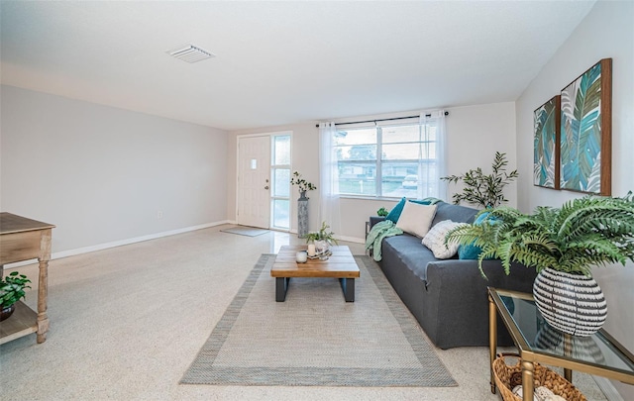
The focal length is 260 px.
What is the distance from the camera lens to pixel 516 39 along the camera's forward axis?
6.84 ft

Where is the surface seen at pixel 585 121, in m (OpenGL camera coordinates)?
(1.74, 0.51, -1.68)

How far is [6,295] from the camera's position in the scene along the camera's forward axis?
1690mm

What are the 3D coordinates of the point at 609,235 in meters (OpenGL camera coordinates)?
(1.15, -0.14, -1.02)

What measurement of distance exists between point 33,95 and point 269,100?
3.02 metres

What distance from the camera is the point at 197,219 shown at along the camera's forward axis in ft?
18.7

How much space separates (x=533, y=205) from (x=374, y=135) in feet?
8.23

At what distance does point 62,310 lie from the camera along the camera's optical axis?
2203 mm

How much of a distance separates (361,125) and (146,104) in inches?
137

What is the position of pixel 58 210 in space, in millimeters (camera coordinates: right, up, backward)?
(-3603, -138, -3627)

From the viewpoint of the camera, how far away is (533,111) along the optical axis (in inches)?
113

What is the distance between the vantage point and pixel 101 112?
4.02 m

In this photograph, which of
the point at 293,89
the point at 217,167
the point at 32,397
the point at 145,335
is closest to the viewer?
the point at 32,397

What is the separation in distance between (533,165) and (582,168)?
1.31 metres

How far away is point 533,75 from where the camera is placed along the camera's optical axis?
2.78 meters

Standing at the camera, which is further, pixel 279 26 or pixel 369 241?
pixel 369 241

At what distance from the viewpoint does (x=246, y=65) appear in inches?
102

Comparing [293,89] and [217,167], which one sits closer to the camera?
[293,89]

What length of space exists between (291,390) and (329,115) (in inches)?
159

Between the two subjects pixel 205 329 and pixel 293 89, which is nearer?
pixel 205 329

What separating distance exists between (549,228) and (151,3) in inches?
100

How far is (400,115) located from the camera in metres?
4.28

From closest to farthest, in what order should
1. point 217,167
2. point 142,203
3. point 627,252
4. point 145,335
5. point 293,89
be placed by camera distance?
point 627,252 < point 145,335 < point 293,89 < point 142,203 < point 217,167
